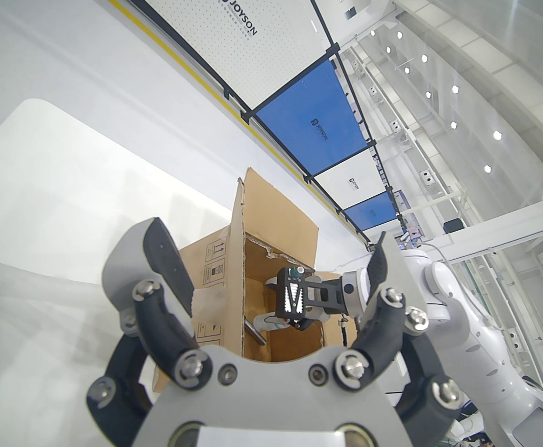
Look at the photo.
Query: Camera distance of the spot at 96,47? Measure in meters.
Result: 1.16 m
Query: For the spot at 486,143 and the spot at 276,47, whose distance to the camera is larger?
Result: the spot at 486,143
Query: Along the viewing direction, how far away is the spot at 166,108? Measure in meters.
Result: 1.47 m
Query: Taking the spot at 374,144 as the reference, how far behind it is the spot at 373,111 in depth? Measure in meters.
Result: 3.66 m
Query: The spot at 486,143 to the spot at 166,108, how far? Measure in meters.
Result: 8.35 m
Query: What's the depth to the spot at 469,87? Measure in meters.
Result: 5.70 m
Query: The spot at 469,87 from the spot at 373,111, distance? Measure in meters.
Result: 2.78 m
